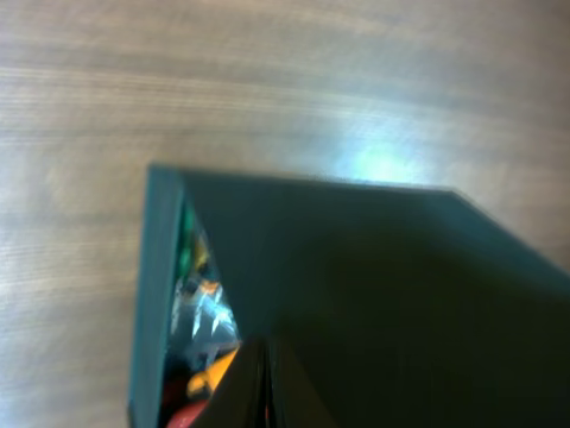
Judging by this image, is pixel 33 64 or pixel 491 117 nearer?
pixel 33 64

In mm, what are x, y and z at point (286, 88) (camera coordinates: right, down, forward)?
(1, -99, 304)

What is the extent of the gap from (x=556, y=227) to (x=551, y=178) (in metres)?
0.063

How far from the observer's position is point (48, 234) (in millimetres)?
242

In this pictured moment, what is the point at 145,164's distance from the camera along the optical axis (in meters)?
0.264

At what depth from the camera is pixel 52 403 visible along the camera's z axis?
0.254 metres

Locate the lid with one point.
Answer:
(401, 299)

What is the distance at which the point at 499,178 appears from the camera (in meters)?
0.425

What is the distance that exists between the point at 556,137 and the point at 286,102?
35.4 centimetres

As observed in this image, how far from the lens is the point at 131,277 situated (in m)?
0.268

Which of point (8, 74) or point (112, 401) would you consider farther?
point (112, 401)

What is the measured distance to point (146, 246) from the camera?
264mm

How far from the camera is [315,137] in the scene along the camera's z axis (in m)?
0.320

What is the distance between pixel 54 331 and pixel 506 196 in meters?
0.451

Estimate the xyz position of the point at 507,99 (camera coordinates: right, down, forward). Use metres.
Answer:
(0.237, -0.122, 0.417)

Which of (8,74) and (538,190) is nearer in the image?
(8,74)

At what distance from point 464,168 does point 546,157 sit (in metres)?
0.136

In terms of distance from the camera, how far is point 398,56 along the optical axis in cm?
34.7
